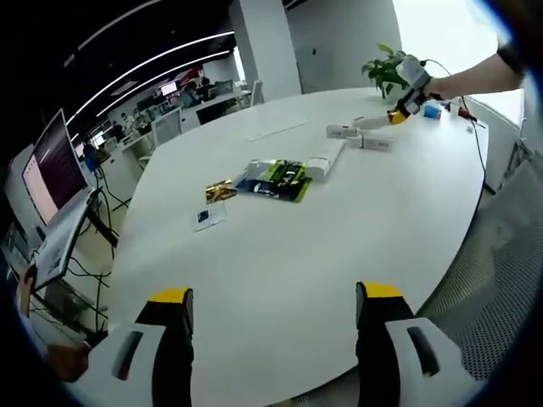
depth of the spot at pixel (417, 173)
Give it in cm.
28.9 centimetres
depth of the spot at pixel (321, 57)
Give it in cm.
244.5 centimetres
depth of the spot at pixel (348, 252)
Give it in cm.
21.1 centimetres
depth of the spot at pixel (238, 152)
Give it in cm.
50.1 centimetres
